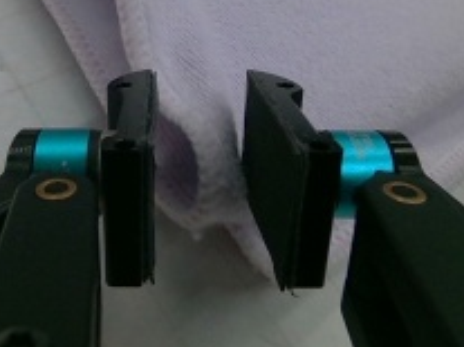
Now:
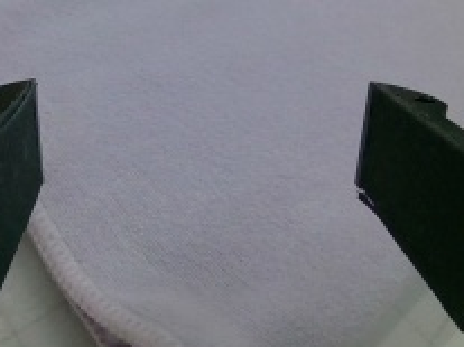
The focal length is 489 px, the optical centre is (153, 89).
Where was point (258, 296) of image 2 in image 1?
hidden
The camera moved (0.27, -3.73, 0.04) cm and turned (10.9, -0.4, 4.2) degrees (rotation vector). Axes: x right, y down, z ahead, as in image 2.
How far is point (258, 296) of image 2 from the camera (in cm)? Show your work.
In image 1: hidden, so can't triangulate
Estimated depth ≈ 14.5 cm
